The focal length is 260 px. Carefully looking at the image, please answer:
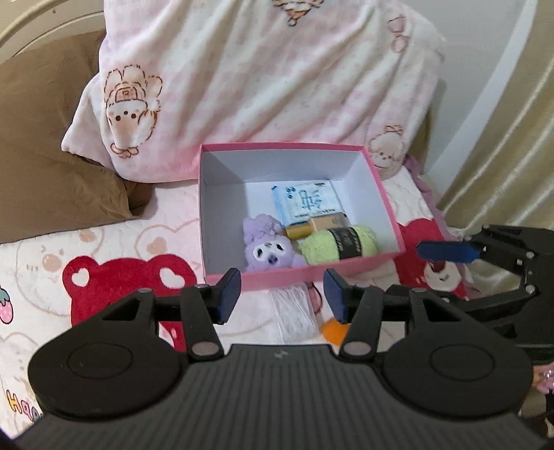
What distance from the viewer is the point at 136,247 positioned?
375 mm

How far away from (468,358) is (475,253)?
15.4cm

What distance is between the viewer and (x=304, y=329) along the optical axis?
0.35 meters

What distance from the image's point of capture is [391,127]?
45.2cm

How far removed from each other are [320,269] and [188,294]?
0.840ft

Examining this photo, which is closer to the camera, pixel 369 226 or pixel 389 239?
pixel 389 239

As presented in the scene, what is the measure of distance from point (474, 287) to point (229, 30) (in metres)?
0.66

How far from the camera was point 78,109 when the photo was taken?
27.1 centimetres

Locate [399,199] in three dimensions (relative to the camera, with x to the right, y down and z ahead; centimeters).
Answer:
(26.5, -3.2, 52.8)

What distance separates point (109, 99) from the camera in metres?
0.28

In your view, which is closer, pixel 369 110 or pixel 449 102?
pixel 369 110

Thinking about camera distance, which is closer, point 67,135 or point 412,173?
point 67,135

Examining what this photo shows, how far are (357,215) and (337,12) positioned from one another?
1.190ft

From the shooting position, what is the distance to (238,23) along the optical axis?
27.7cm

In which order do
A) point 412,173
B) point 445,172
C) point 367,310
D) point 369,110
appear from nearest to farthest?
point 367,310
point 369,110
point 412,173
point 445,172

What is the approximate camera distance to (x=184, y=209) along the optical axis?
43.0cm

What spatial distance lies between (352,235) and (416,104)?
0.30 m

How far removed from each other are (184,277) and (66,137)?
0.952ft

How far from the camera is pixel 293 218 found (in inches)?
17.31

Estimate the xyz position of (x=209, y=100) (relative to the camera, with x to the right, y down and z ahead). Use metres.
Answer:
(-0.101, -0.163, 0.338)

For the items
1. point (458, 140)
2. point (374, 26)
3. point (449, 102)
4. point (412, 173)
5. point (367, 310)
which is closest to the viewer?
point (367, 310)

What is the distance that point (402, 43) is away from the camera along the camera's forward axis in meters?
0.34

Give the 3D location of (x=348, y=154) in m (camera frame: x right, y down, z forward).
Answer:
(0.124, -0.106, 0.450)
